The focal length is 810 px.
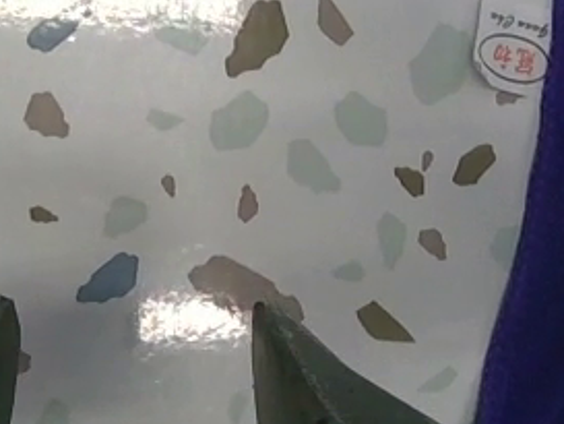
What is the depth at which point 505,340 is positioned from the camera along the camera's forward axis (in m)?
0.224

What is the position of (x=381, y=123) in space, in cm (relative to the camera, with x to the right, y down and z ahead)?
(2.4, -2.2, 20.3)

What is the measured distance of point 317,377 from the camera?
0.105 meters

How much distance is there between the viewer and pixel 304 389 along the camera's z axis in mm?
101

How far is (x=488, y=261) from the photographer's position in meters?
0.222

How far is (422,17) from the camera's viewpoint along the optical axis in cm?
20.4

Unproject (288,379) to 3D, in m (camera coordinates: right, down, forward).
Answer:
(0.001, 0.022, 0.109)

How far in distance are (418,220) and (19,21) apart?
0.110 m

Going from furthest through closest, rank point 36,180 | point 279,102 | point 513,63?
point 513,63 → point 279,102 → point 36,180

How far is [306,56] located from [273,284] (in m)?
0.055

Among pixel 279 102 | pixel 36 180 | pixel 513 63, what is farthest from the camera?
pixel 513 63

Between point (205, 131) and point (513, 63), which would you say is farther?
point (513, 63)

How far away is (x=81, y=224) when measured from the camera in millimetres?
177

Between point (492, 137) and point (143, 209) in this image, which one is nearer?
point (143, 209)

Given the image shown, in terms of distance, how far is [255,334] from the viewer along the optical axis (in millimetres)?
143

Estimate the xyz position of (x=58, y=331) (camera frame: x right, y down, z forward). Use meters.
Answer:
(-0.050, 0.027, 0.178)

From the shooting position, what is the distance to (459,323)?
8.70 inches

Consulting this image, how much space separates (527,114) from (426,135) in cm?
3.1

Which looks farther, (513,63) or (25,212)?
(513,63)

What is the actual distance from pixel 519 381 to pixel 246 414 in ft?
0.250

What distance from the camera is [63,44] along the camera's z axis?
0.170 m

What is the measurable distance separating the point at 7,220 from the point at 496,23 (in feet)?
0.432

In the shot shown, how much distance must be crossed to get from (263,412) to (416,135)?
0.098m
